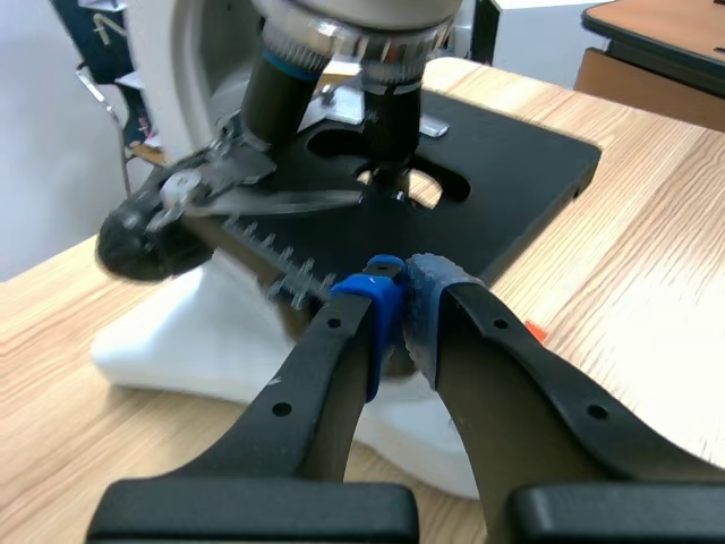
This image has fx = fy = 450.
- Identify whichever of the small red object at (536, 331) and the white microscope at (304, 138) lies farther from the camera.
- The small red object.
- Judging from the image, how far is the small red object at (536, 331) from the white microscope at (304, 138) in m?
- About 0.240 m.
